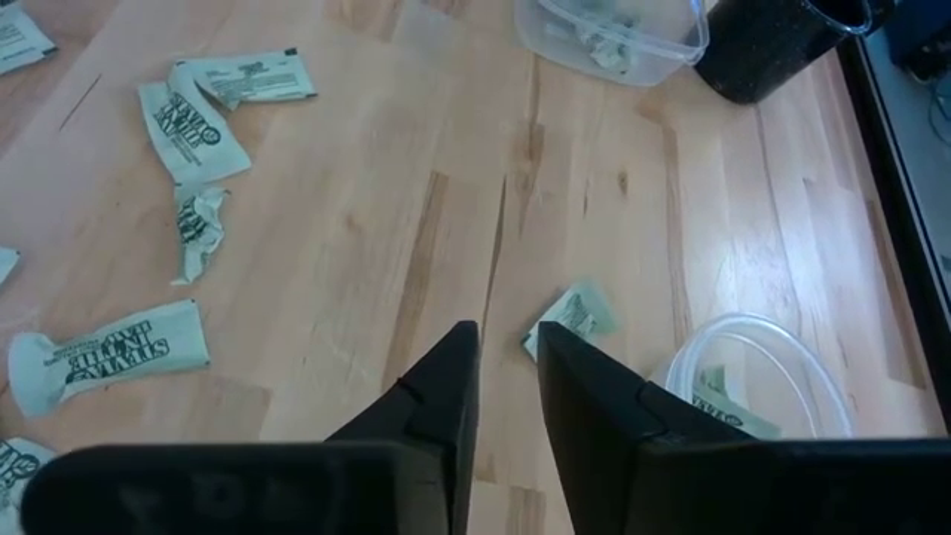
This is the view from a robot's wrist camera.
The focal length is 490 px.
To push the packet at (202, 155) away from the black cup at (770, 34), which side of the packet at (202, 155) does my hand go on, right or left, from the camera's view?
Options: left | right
right
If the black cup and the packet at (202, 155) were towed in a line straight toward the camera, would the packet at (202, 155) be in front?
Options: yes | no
yes
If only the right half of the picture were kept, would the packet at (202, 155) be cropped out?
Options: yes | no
yes
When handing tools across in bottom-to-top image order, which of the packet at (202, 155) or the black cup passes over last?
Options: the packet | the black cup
the black cup
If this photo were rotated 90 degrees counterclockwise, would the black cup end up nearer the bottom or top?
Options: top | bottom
top
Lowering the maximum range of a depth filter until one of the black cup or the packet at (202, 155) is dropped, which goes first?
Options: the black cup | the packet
the black cup
